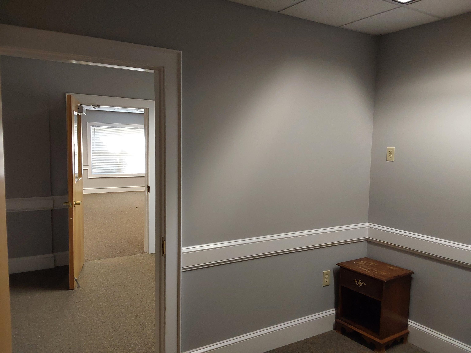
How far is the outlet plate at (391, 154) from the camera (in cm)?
315.0
